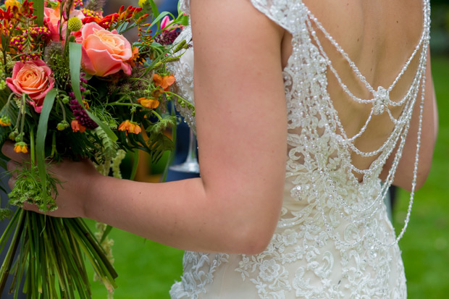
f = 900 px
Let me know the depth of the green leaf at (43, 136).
37.9 inches
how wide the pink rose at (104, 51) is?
2.2 inches
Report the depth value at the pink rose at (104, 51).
39.9 inches
